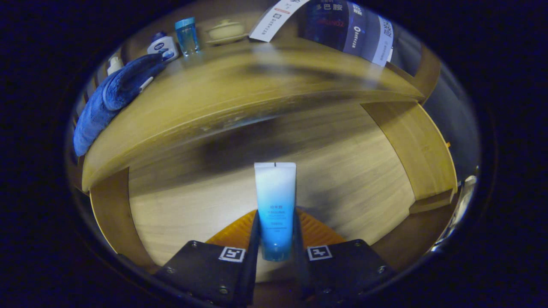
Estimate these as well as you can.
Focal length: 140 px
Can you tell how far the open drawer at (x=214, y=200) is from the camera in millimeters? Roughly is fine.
~153 mm

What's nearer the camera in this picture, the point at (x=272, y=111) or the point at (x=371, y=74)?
The point at (x=272, y=111)

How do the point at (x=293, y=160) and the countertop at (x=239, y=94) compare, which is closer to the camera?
The countertop at (x=239, y=94)

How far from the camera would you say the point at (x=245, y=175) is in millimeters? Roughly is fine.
~164 mm

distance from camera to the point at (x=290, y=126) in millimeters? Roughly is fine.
~187 mm

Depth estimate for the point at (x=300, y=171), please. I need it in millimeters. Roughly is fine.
~166 mm

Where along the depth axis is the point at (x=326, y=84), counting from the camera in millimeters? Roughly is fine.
~74 mm

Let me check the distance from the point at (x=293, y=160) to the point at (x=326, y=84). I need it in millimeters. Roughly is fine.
~113 mm

